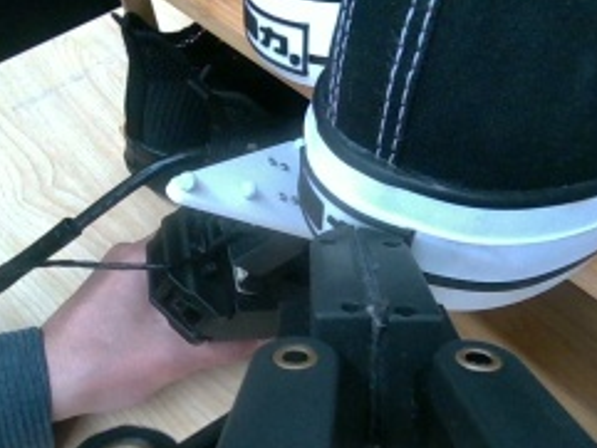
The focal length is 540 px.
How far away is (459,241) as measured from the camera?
11.5 cm

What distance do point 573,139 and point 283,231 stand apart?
0.127 meters

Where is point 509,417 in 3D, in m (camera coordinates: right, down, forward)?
(0.024, 0.022, 0.060)

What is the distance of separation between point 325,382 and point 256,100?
238mm

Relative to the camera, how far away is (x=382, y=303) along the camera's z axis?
84mm

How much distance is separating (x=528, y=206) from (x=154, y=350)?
0.662 ft

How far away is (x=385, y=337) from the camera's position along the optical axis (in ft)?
0.261

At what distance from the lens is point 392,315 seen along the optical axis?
0.263 feet

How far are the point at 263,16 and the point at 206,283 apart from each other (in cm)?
12.2

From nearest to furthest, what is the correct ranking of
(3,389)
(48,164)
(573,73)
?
(573,73) → (3,389) → (48,164)

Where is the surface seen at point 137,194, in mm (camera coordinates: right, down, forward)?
(-125, -23, 422)

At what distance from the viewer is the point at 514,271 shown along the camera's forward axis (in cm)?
12.6

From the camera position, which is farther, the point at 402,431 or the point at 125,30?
the point at 125,30

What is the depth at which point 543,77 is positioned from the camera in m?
0.109

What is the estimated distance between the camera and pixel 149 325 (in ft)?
0.881

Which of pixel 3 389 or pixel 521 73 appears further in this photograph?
pixel 3 389

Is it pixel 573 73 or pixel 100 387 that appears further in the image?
pixel 100 387

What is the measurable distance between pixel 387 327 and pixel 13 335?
0.246 m

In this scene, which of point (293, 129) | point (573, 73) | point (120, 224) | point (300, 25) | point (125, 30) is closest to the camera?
point (573, 73)

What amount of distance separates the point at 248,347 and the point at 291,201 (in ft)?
0.322

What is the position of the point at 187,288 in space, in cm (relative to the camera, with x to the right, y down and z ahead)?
(-5.0, 2.9, 24.1)

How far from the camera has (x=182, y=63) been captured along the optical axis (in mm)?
337

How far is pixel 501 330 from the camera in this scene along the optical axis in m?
0.327
